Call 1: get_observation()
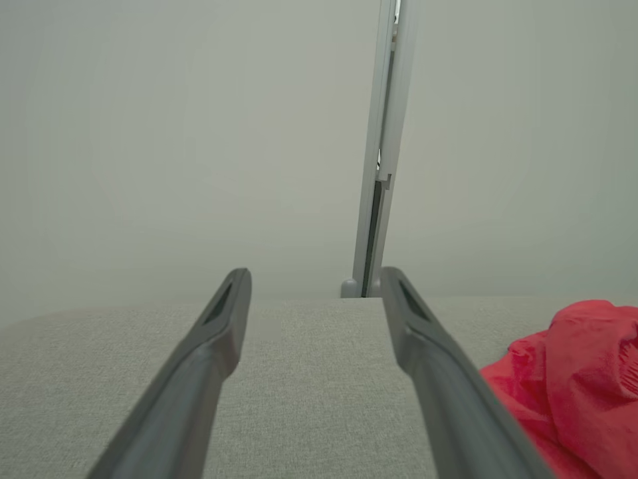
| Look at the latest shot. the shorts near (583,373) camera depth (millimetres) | 230 |
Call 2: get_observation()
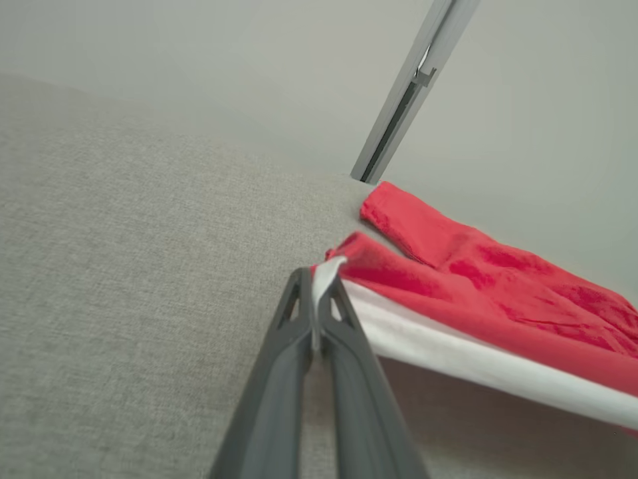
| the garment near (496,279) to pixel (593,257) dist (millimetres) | 920 |
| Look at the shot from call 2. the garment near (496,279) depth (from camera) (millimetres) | 267 |
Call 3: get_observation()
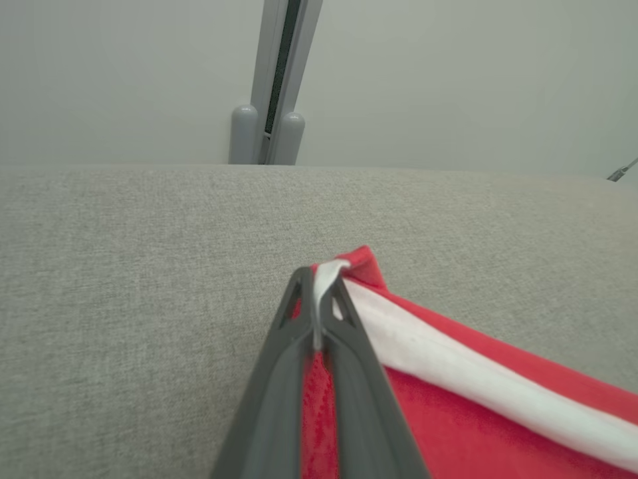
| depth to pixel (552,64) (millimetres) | 591 |
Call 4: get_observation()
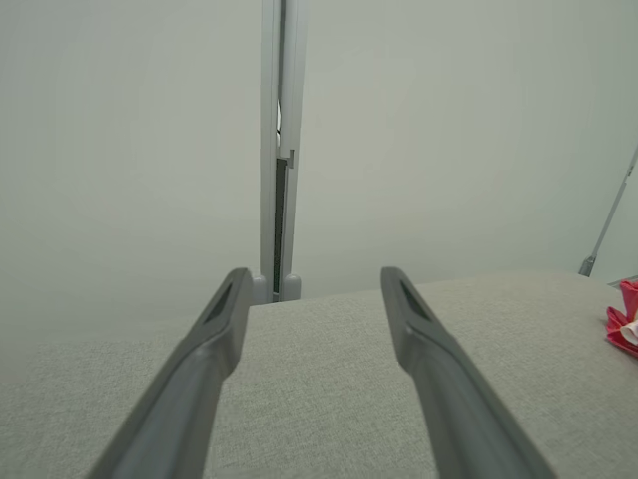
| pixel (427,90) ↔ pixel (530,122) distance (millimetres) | 313 |
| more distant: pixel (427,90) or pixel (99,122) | pixel (427,90) |
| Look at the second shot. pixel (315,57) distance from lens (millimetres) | 632 |
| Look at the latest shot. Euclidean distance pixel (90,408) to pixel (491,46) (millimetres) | 871 |
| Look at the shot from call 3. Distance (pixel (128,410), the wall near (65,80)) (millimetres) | 462 |
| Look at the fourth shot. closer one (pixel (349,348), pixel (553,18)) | pixel (349,348) |
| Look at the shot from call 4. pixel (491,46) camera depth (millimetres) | 674 |
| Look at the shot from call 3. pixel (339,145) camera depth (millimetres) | 613 |
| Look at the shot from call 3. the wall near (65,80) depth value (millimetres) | 403 |
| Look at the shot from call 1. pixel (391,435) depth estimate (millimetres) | 254 |
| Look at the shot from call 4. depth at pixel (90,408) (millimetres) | 230 |
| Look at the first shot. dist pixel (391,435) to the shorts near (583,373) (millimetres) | 154 |
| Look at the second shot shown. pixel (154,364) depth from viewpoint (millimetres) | 147 |
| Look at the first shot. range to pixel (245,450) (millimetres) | 238 |
